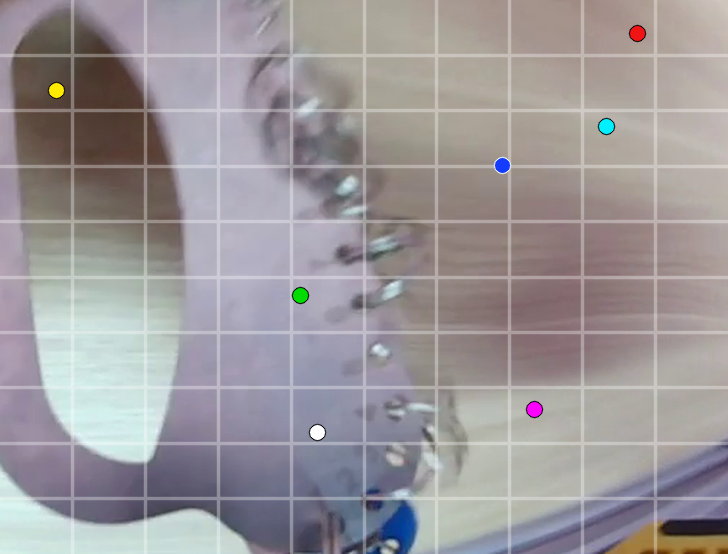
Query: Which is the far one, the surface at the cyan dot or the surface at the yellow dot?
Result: The surface at the cyan dot
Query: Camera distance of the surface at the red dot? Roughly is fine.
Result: 0.24 m
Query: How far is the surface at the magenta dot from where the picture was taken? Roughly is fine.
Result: 0.26 m
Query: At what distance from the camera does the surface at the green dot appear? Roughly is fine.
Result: 0.10 m
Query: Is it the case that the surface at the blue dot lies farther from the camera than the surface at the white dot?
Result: Yes
